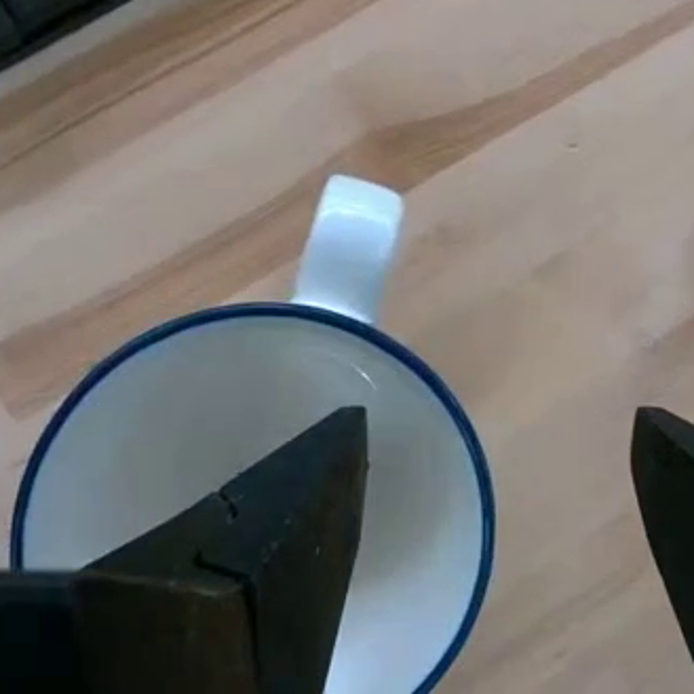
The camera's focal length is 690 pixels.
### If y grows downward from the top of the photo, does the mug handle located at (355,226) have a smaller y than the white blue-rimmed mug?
yes

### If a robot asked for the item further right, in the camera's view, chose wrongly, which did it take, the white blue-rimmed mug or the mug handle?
the white blue-rimmed mug

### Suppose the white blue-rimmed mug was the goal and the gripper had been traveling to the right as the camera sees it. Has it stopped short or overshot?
overshot

